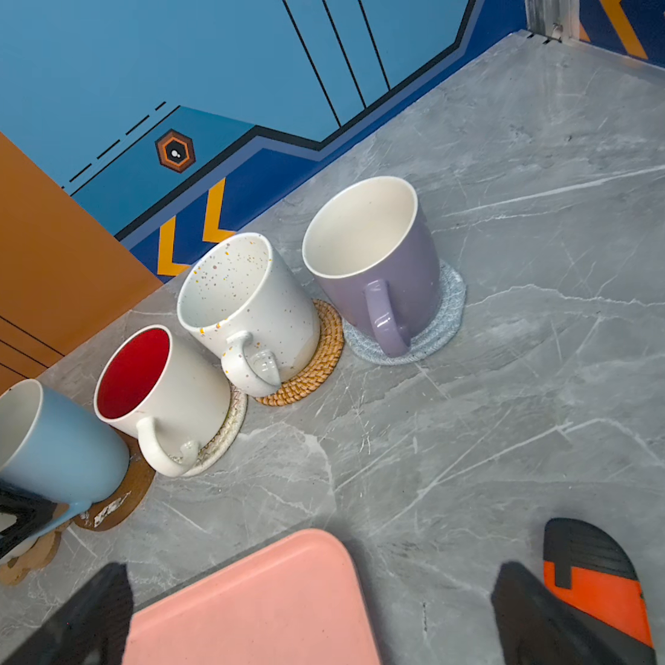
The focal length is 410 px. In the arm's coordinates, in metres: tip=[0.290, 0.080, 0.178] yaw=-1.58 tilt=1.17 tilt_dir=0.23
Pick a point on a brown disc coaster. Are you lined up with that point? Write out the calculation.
Brown disc coaster: at (128, 496)
Where the gripper would land, going straight down: (470, 631)
Error right in the picture ≈ -0.280 m
Error up in the picture ≈ 0.108 m
Picture right, in the arm's axes = (cos(yaw), sin(yaw)) = (cos(-1.58), sin(-1.58)) = (-0.009, -1.000)
Picture up, in the arm's axes = (-sin(yaw), cos(yaw)) = (1.000, -0.009)
Move = error right × picture right + error up × picture up = -0.280 × (-0.009, -1.000) + 0.108 × (1.000, -0.009) = (0.111, 0.279) m
Goal = tip + move = (0.290, 0.080) + (0.111, 0.279) = (0.401, 0.359) m
Length of the move = √(0.111² + 0.279²) = 0.300 m
Lined up (within 0.02 m)? 0.300 ≥ 0.02, so no
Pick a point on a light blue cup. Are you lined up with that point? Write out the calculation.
Light blue cup: at (52, 446)
Where the gripper would land, going straight down: (470, 631)
Error right in the picture ≈ -0.275 m
Error up in the picture ≈ 0.121 m
Picture right, in the arm's axes = (cos(yaw), sin(yaw)) = (cos(-1.58), sin(-1.58)) = (-0.009, -1.000)
Picture up, in the arm's axes = (-sin(yaw), cos(yaw)) = (1.000, -0.009)
Move = error right × picture right + error up × picture up = -0.275 × (-0.009, -1.000) + 0.121 × (1.000, -0.009) = (0.123, 0.274) m
Goal = tip + move = (0.290, 0.080) + (0.123, 0.274) = (0.413, 0.354) m
Length of the move = √(0.123² + 0.274²) = 0.300 m
Lined up (within 0.02 m)? 0.300 ≥ 0.02, so no
